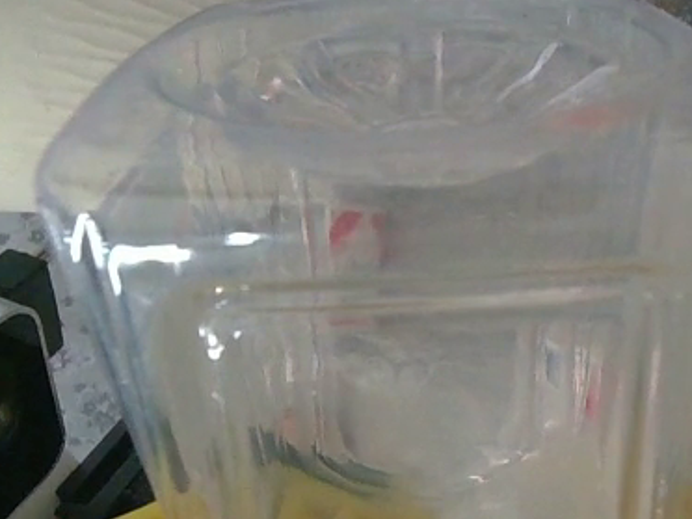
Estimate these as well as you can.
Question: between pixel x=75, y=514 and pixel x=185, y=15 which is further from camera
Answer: Pixel x=185, y=15

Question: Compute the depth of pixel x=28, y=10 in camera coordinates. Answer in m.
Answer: 0.42 m

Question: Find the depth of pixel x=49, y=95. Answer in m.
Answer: 0.44 m

